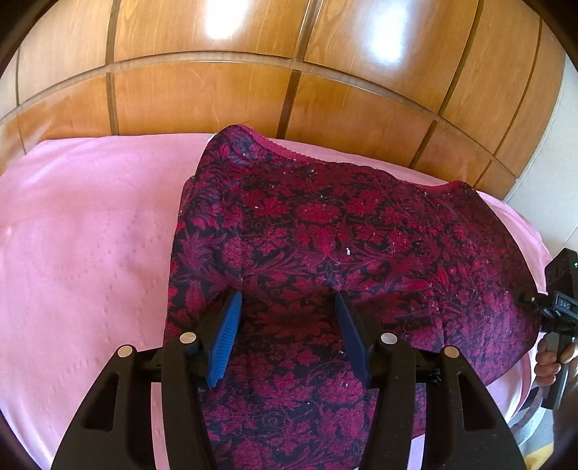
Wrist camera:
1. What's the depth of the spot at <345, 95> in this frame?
0.376m.
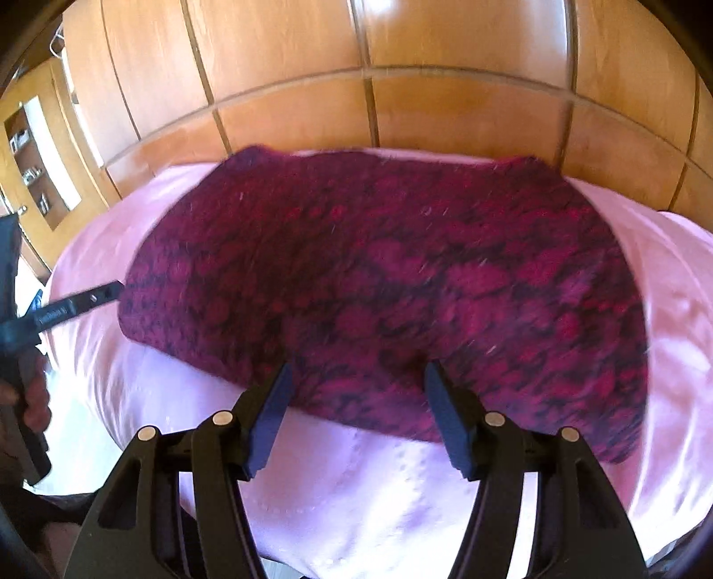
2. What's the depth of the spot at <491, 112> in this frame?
0.386m.
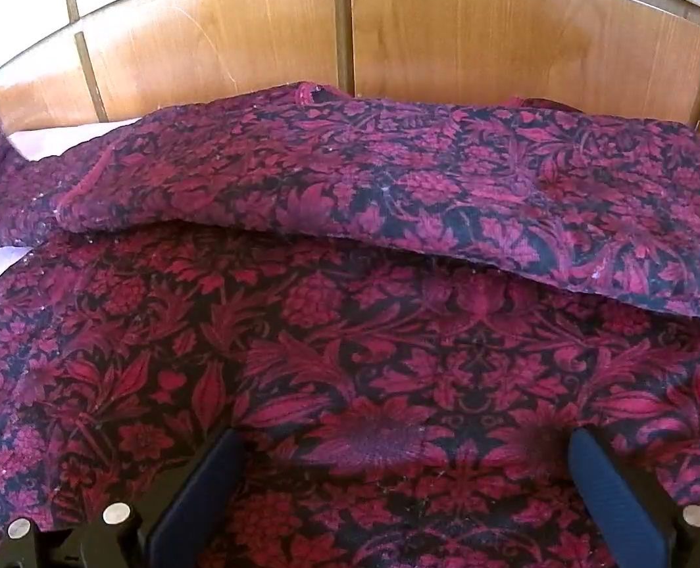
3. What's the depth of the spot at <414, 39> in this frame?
0.336m.
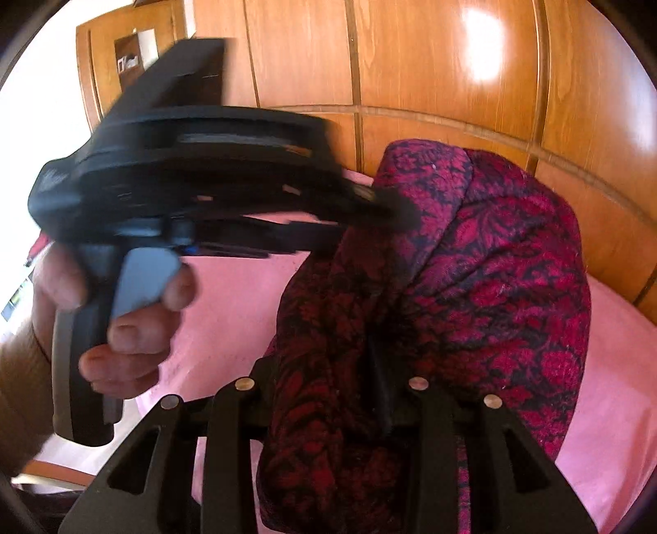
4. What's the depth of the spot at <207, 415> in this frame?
0.070m.
